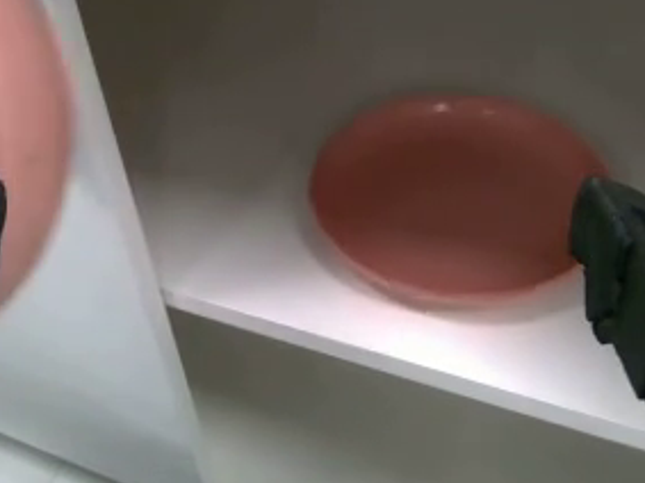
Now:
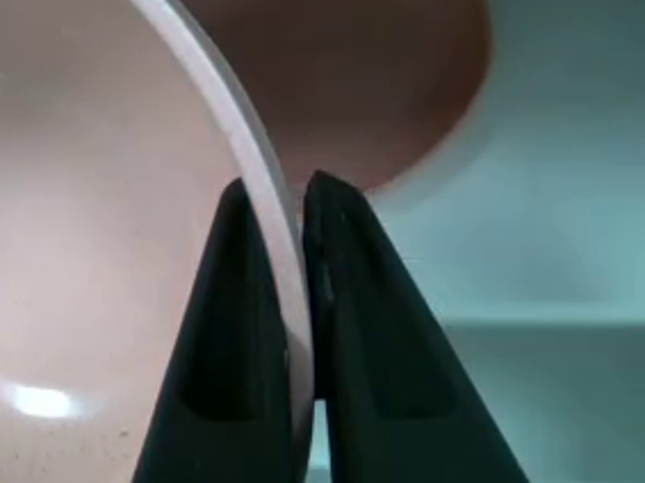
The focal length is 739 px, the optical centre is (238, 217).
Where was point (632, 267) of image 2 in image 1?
out of view
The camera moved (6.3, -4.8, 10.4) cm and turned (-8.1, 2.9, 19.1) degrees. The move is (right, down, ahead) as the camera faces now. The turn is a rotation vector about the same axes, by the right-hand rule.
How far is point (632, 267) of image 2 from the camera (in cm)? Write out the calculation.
In image 1: out of view, so can't triangulate
Depth by eye ≈ 25.9 cm
